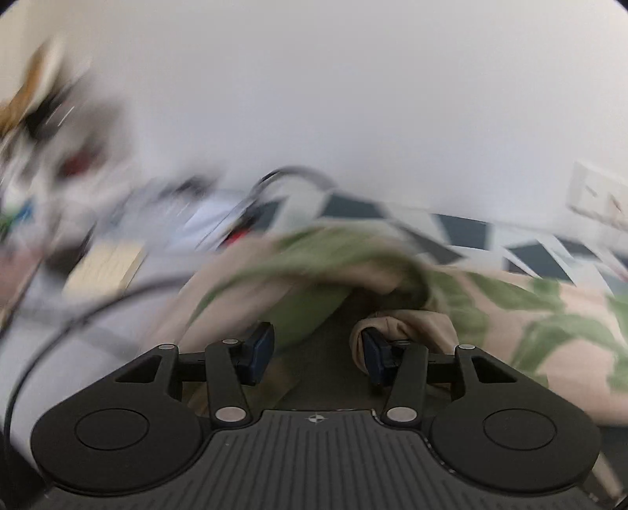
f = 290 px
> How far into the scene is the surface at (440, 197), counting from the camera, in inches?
Approximately 18.4 inches
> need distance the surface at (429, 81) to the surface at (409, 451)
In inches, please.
Approximately 19.0 inches
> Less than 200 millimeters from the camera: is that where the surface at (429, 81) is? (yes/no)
No
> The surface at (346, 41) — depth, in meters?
Approximately 0.364 meters
